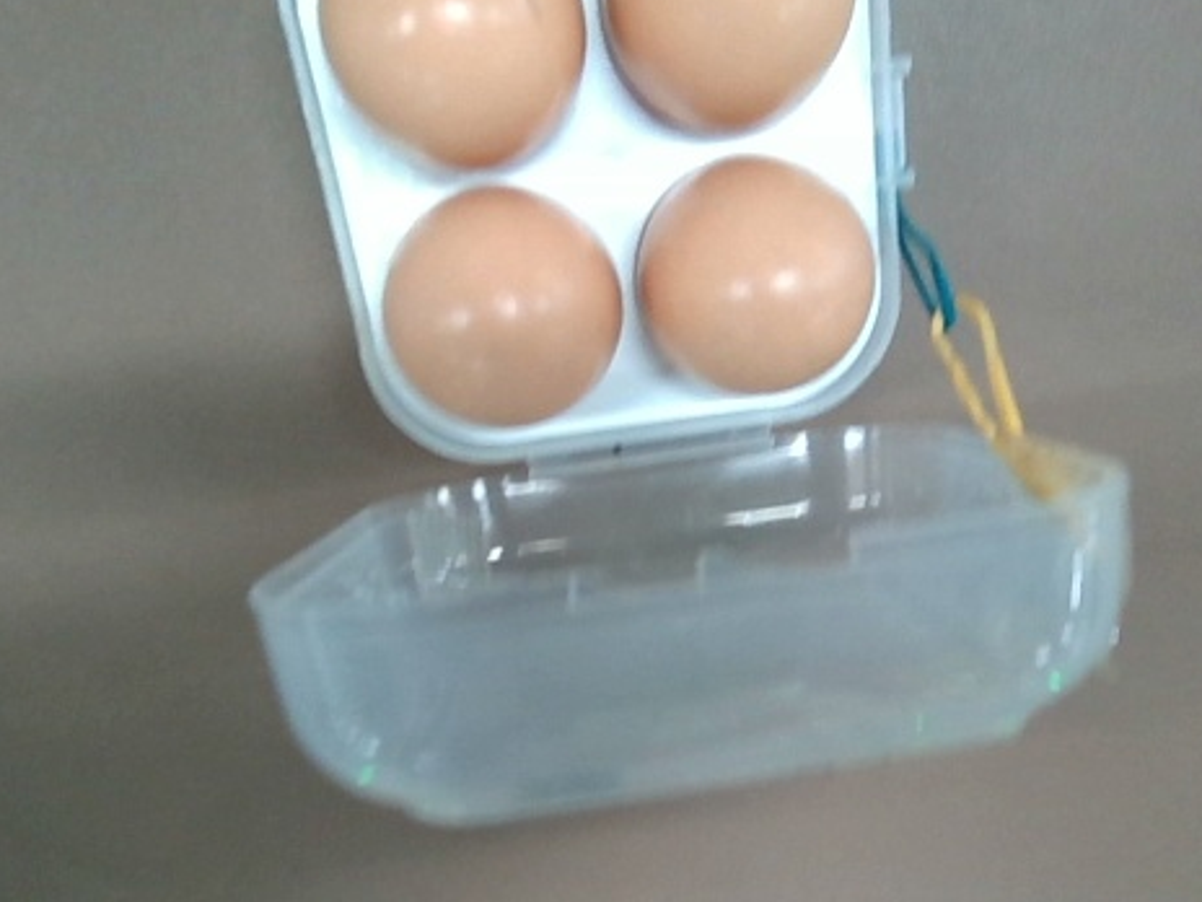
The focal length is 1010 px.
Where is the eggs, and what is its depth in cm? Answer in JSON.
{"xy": [503, 304], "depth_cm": 16.8}
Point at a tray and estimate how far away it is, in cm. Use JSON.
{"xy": [630, 436], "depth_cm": 19.1}
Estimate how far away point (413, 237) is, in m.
0.176
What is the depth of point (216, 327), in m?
0.215
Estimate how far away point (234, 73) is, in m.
0.198
